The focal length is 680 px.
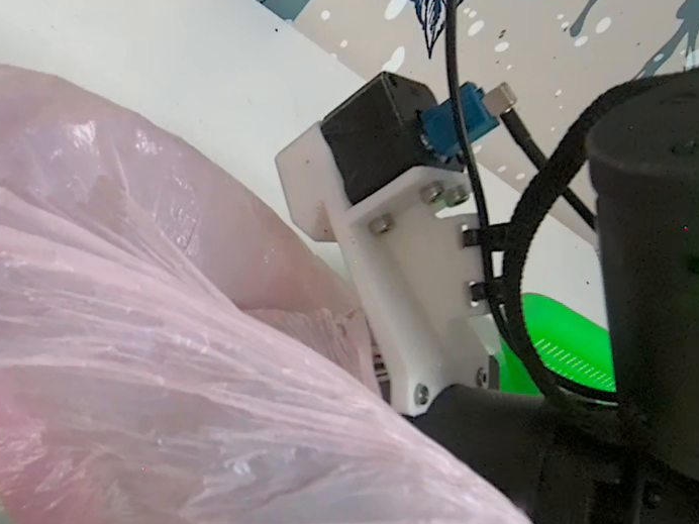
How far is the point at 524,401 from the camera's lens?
8.11 inches

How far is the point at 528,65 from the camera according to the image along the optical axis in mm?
764

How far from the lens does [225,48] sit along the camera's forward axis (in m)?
0.521

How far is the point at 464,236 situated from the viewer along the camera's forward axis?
0.753 ft

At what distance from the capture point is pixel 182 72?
0.459m

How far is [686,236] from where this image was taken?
0.136m

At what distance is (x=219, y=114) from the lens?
1.543 ft

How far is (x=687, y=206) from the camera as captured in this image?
135 mm
